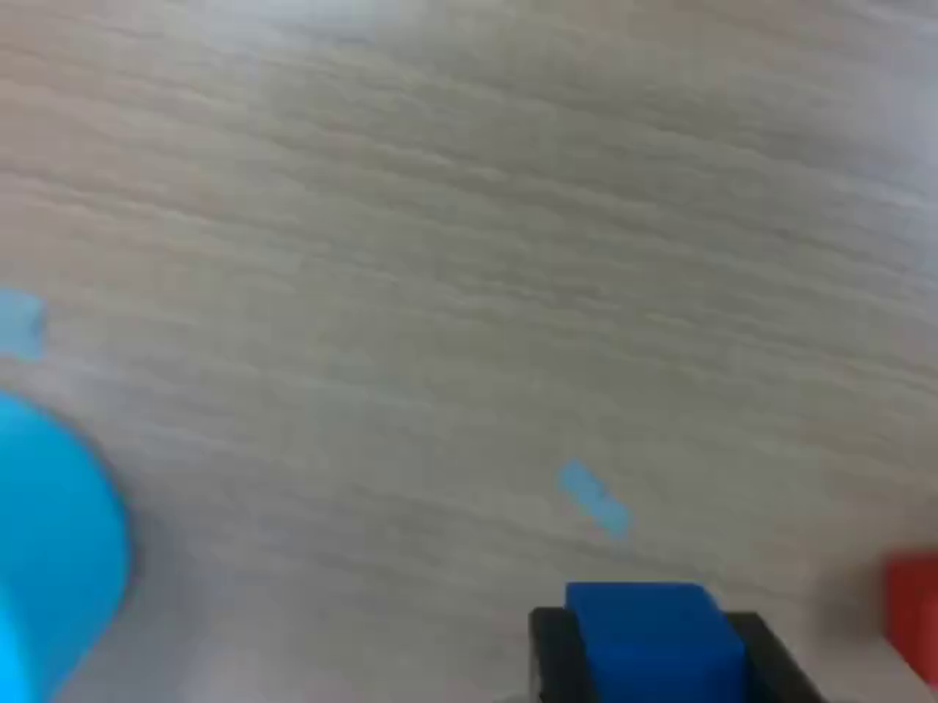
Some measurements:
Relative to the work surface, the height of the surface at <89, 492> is 1.6 centimeters.
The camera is 21.4 centimeters above the work surface.
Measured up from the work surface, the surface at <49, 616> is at 5.7 centimeters.
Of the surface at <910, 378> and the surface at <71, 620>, the surface at <71, 620> is higher.
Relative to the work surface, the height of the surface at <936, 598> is 2.2 centimeters.
